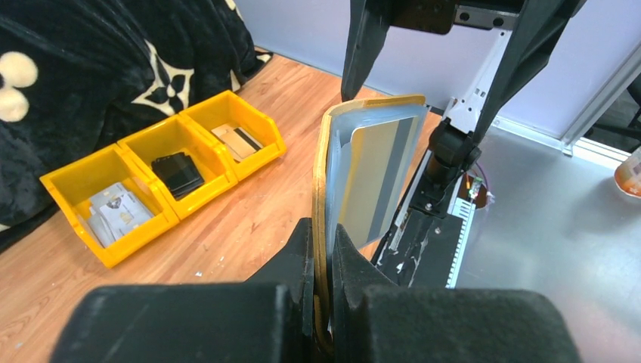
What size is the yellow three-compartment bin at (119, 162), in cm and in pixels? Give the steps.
Actual size ≈ 36.1 cm
Opposite edges: (71, 225), (251, 106)
Apparent size = √((251 − 71)² + (225 − 106)²) = 216 px
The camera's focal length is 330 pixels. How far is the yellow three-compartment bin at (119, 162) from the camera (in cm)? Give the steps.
Depth = focal length × actual size ÷ apparent size = 330 × 36.1 ÷ 216 = 55.2 cm
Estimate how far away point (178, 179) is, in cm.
60.2
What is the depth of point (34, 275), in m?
0.483
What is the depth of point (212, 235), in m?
0.552
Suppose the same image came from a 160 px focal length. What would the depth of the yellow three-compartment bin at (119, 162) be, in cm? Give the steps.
Depth = focal length × actual size ÷ apparent size = 160 × 36.1 ÷ 216 = 26.7 cm
